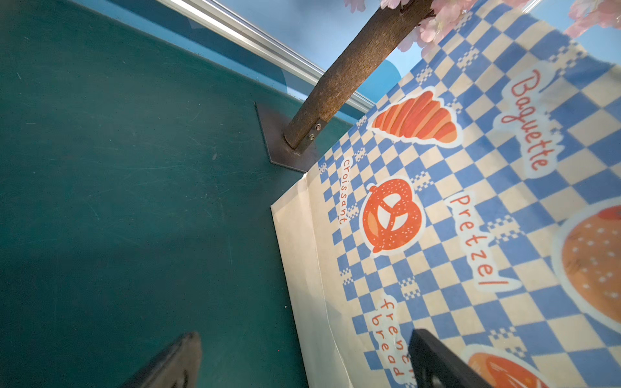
How big is the sideways gap from the hand to the metal plate at pixel (272,120), and which way, in centimetres? Leave out the unit. Positive means right.
Answer: -6.2
How big is the sideways gap from the hand to the tree trunk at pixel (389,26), and which way, in centimetres? Leave out the unit. Count right as positive.
Answer: 10.6
How far must the end effector move forward until its tips are level with the tree trunk, in centimetres? Leave out the unit.
Answer: 28.0
Seen from my wrist camera, is the tree trunk above or below my line, and how far, in centimetres? Leave out the unit. Positive means up.
Answer: 15.5
Measured only along the gripper's pointing direction, how far away from the fingertips is the metal plate at pixel (272,120), in centimetres? Leave out the unit.
Answer: 36.8
In the wrist-mounted camera's frame, is an up or a down shift needed to point at the metal plate at pixel (272,120)?
Answer: up
